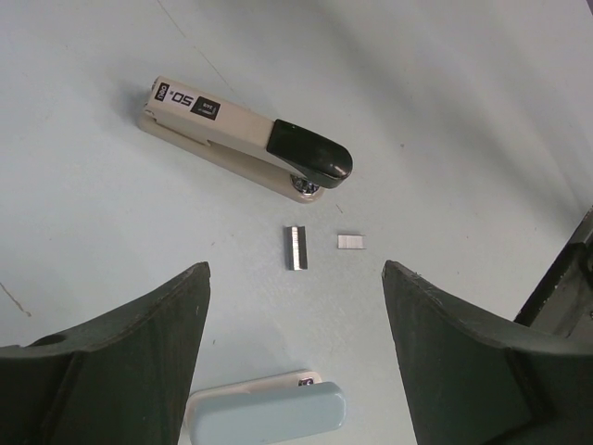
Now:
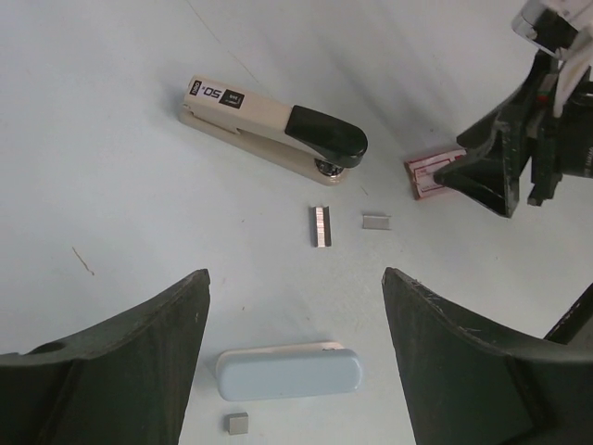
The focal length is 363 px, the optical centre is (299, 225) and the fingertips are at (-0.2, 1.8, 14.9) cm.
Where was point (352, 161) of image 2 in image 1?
[334, 182]
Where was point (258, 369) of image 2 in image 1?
[236, 417]
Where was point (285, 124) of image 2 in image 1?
[267, 141]
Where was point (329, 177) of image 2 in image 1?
[304, 194]
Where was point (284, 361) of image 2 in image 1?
[266, 404]
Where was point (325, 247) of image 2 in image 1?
[301, 269]
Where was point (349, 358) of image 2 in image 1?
[333, 394]
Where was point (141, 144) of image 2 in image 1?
[90, 153]
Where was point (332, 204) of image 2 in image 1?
[307, 223]
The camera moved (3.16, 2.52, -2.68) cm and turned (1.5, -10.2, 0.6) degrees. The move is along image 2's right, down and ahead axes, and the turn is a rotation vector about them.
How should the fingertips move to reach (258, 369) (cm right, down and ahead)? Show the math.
In image 1: (236, 417)
Lens distortion: small
Corrected for the turn = (236, 417) rotated by (-1.5, 10.2, -0.6) degrees = (303, 427)
Parallax in y = 427 - 369 = 58 px
Pixels from centre = 427 - 225 = 202 px
Depth = (focal length × move down - pixels from centre × move ahead) / parallax = (363 × 2.52 - 202 × (-2.68)) / 58 = (914.76 - (-541.36)) / 58 = 1456.12 / 58 = 25.1 cm
Right of the camera = (x - centre x) × depth / focal length = (258 - 299) × 25.1 / 363 = -2.8 cm
Down from the camera = (y - centre y) × depth / focal length = (369 - 225) × 25.1 / 363 = 10.0 cm
Offset = (right, down, depth) - fingertips = (-2.8, 10.0, 25.1) - (-0.2, 1.8, 14.9) = (-2.6, 8.2, 10.2) cm
Between the fingers? no
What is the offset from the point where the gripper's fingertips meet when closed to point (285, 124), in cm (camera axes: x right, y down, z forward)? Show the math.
In image 1: (267, 141)
Lens distortion: small
Corrected for the turn = (267, 141) rotated by (-1.5, 10.2, -0.6) degrees = (331, 151)
Parallax in x = 331 - 285 = 46 px
Pixels from centre = 331 - 299 = 32 px
Depth = (focal length × move right - pixels from centre × move ahead) / parallax = (363 × 3.16 - 32 × (-2.68)) / 46 = (1147.08 - (-85.76)) / 46 = 1232.84 / 46 = 26.8 cm
Right of the camera = (x - centre x) × depth / focal length = (285 - 299) × 26.8 / 363 = -1.0 cm
Down from the camera = (y - centre y) × depth / focal length = (124 - 225) × 26.8 / 363 = -7.5 cm
Offset = (right, down, depth) - fingertips = (-1.0, -7.5, 26.8) - (-0.2, 1.8, 14.9) = (-0.8, -9.3, 11.9) cm
Between the fingers? no
